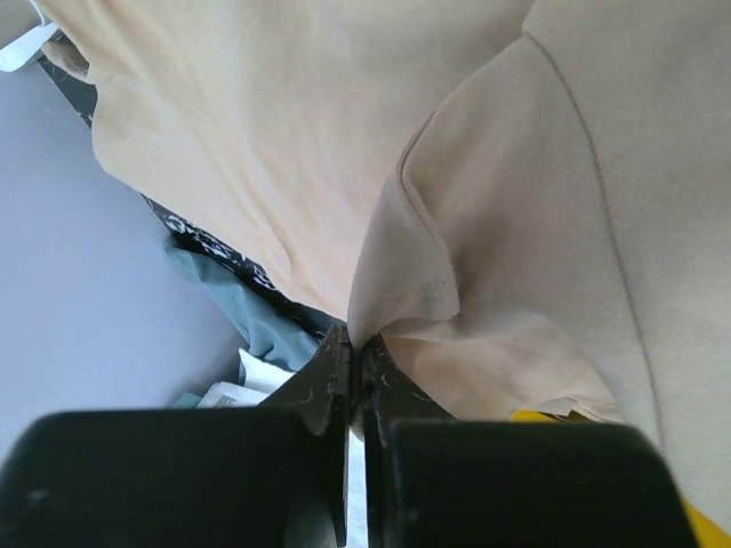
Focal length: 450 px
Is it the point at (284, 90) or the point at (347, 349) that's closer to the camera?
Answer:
Going with the point at (347, 349).
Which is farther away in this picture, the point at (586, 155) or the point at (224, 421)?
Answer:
The point at (586, 155) is farther.
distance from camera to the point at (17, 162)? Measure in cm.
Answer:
I'd say 37.9 cm.
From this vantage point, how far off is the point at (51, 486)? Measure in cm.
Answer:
The camera is 3.0 cm from the point at (51, 486).
